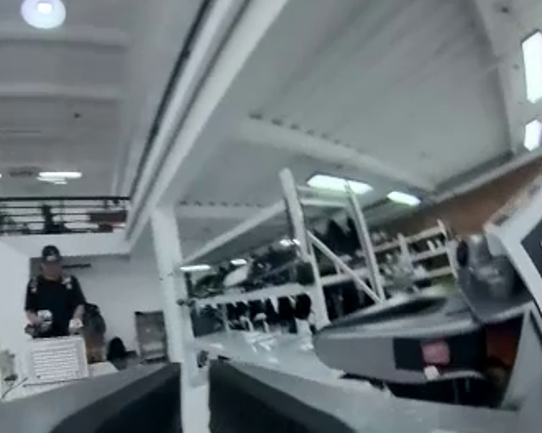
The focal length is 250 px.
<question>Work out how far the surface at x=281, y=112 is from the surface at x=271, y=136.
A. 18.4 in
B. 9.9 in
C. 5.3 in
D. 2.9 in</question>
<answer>B. 9.9 in</answer>
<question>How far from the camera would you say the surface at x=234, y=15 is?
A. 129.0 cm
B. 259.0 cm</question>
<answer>A. 129.0 cm</answer>
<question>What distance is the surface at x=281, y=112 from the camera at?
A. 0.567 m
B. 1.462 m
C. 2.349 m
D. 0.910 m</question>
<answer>C. 2.349 m</answer>
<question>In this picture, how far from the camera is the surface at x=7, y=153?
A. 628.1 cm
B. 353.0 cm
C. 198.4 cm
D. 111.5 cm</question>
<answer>B. 353.0 cm</answer>
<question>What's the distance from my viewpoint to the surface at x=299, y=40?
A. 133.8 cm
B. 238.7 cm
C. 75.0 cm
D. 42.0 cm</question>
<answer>A. 133.8 cm</answer>
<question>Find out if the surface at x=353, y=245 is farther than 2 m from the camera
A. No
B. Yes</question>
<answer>A. No</answer>
